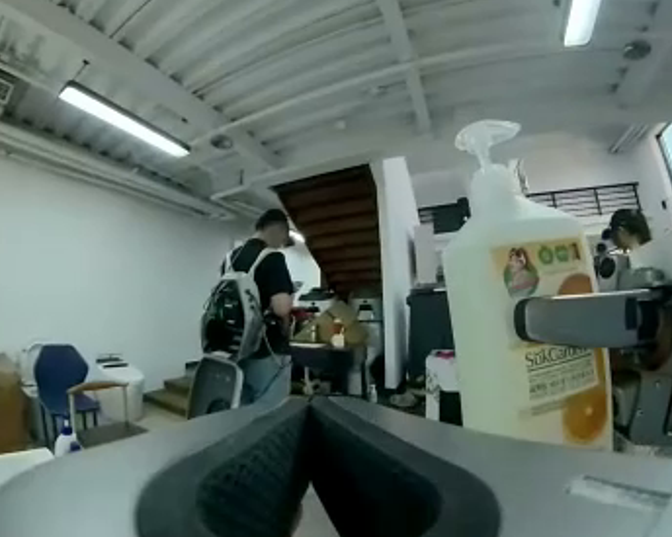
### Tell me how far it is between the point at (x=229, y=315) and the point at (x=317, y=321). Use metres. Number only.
1.299

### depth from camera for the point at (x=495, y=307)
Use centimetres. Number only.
18.4

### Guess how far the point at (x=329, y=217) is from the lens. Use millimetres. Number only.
3741

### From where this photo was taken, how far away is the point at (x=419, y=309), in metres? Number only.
2.573

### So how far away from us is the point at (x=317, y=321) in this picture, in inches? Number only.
102.6

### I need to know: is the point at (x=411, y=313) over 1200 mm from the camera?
yes

